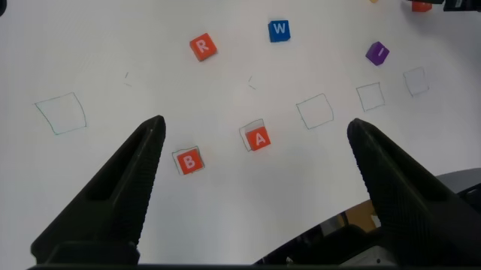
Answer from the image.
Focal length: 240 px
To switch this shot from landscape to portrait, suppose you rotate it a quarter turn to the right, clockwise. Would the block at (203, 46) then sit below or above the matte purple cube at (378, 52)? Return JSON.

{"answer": "above"}

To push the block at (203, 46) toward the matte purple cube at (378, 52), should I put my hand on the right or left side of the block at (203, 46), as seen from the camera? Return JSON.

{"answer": "left"}

